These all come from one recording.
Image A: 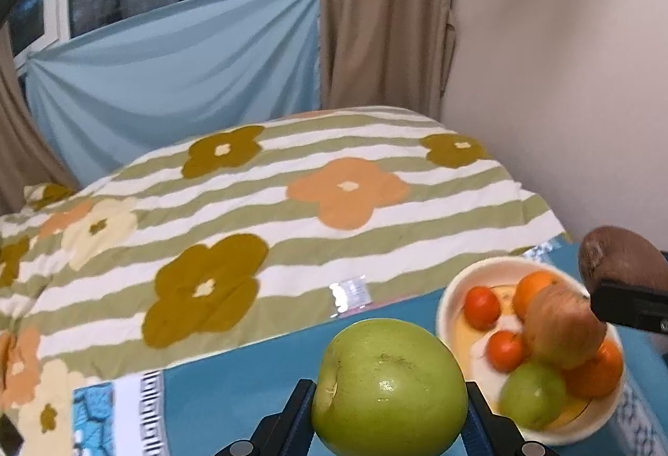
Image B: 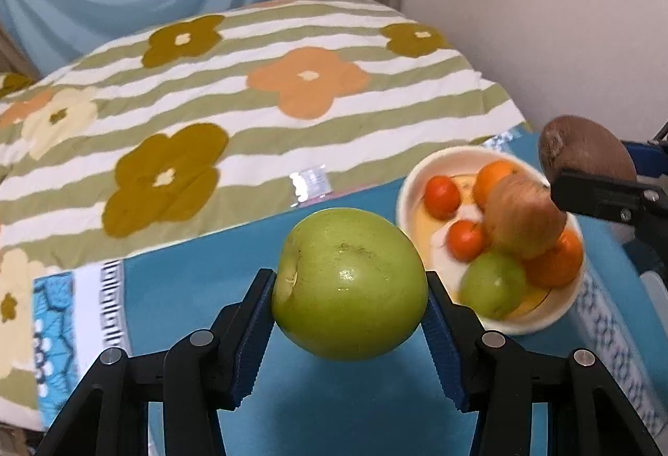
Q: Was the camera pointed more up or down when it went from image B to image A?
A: up
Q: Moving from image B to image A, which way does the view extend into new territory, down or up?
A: up
